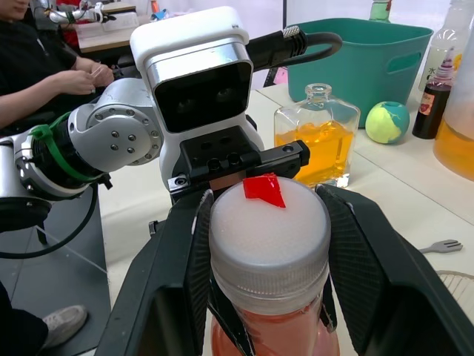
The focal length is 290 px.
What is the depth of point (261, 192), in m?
0.092
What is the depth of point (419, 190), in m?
0.386
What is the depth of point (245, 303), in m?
0.085
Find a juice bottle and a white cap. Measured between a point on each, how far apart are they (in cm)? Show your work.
Juice bottle: pixel (324, 122), depth ≈ 34.2 cm
White cap: pixel (269, 248), depth ≈ 7.8 cm
Difference across the image ≈ 12.5 cm
Depth difference = 34.2 - 7.8 = 26.4 cm
Distance = √(difference across the image² + depth difference²) = √(12.5² + 26.4²) = 29.2 cm
